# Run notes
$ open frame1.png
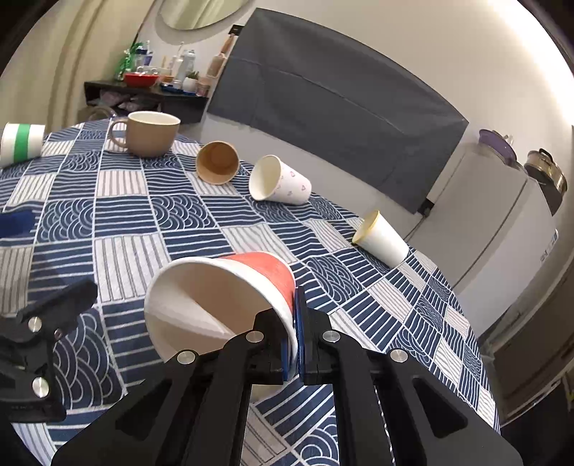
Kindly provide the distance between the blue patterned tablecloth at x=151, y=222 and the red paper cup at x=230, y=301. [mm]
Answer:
154
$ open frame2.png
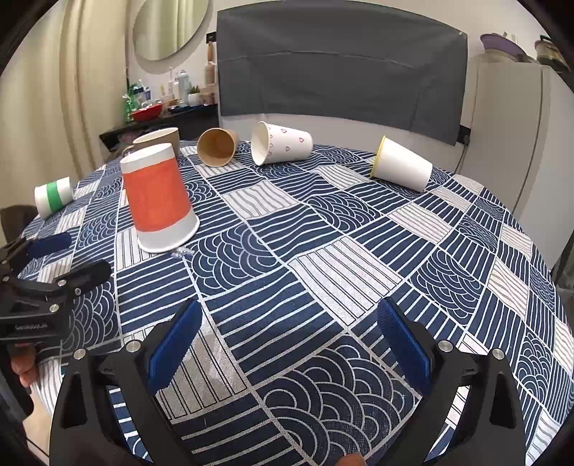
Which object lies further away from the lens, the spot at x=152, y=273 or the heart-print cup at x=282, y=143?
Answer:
heart-print cup at x=282, y=143
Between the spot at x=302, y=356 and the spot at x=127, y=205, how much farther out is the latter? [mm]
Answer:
144
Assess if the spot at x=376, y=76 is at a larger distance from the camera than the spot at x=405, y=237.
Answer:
Yes.
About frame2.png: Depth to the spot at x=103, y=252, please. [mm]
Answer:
187
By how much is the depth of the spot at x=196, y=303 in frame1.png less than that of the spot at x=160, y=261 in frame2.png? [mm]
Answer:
74
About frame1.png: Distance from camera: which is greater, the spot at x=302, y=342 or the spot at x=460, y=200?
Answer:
spot at x=460, y=200
